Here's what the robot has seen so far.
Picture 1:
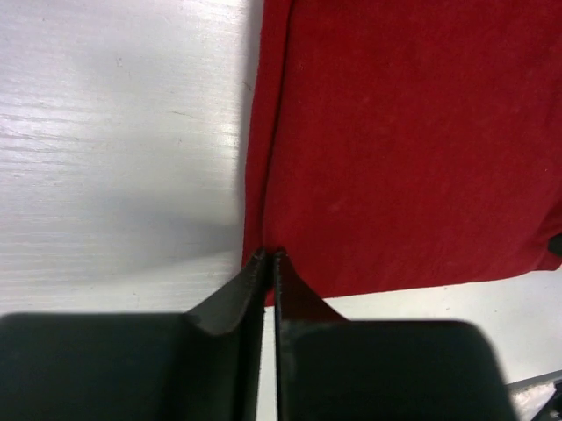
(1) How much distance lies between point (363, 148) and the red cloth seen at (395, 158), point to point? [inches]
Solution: 0.7 in.
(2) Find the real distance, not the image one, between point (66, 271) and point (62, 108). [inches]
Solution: 2.5 in.
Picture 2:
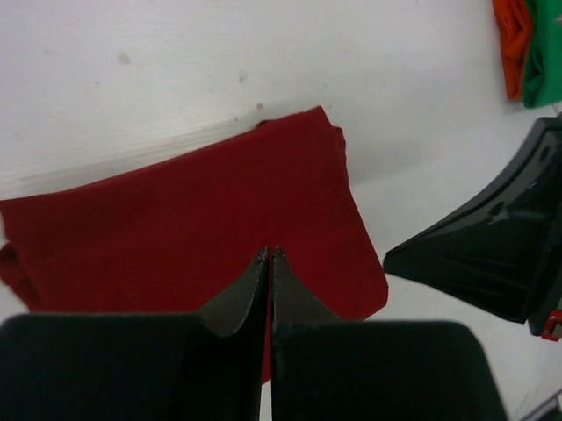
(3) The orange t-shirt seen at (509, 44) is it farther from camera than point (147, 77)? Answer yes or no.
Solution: Yes.
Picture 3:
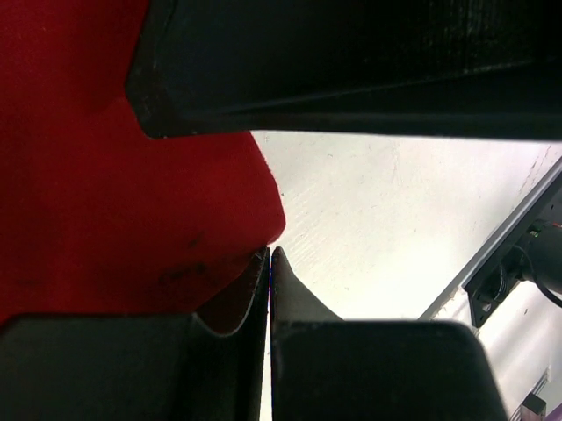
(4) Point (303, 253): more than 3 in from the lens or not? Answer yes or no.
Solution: Yes.
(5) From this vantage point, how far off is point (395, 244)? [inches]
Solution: 9.7 in.
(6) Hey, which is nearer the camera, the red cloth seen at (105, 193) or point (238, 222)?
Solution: The red cloth seen at (105, 193).
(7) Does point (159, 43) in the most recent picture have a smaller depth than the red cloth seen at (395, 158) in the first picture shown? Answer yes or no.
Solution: Yes.
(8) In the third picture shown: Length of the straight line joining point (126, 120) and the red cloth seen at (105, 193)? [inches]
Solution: 0.8 in.
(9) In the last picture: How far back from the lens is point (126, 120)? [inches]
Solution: 3.5 in.
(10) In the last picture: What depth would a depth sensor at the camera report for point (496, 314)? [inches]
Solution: 16.3 in.
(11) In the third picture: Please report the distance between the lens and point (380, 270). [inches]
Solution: 9.7 in.
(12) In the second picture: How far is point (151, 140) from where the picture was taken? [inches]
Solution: 10.0 in.
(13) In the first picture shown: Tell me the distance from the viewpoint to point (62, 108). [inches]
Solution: 4.3 in.
